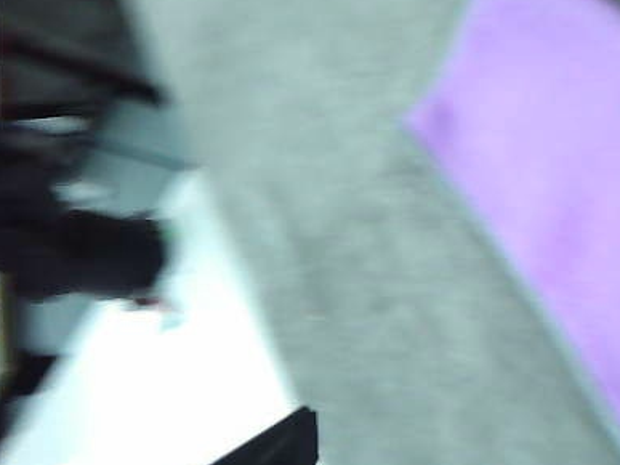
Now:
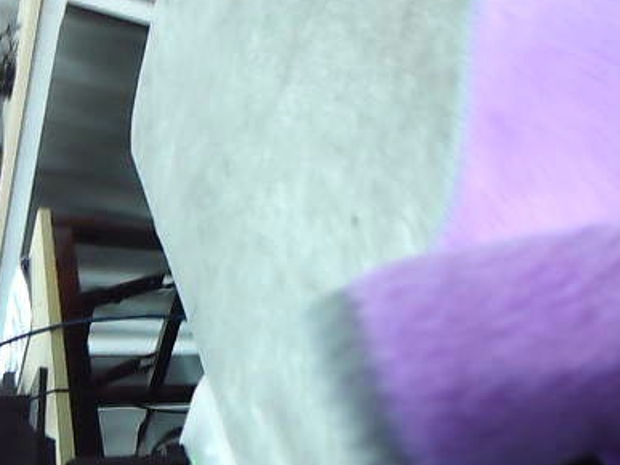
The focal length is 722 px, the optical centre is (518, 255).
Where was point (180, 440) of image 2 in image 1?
[165, 213]
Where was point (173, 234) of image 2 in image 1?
[176, 56]
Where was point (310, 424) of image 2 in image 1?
[305, 199]
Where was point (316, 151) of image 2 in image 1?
[339, 20]
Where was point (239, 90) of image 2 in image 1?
out of view
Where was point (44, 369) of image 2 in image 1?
out of view
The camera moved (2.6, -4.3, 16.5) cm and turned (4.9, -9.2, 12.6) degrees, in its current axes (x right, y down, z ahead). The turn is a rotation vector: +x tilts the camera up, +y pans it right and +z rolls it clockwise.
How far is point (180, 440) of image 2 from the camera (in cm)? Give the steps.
In image 1: (165, 213)
Lens distortion: small
With the camera's turn undone = (165, 213) rotated by (-4.9, 9.2, -12.6) degrees = (304, 336)
Parallax in x = 304 - 180 = 124 px
Pixels from centre = 304 - 518 = -214 px
Depth = (focal length · move right - pixels from centre · move ahead) / parallax = (722 · 2.6 - (-214) · 16.5) / 124 = (1877.2 - (-3531)) / 124 = 5408.2 / 124 = 43.6 cm
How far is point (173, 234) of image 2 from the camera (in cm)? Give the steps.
In image 1: (176, 56)
Lens distortion: small
With the camera's turn undone = (176, 56) rotated by (-4.9, 9.2, -12.6) degrees = (287, 192)
Parallax in x = 287 - 173 = 114 px
Pixels from centre = 287 - 518 = -231 px
Depth = (focal length · move right - pixels from centre · move ahead) / parallax = (722 · 2.6 - (-231) · 16.5) / 114 = (1877.2 - (-3811.5)) / 114 = 5688.7 / 114 = 49.9 cm
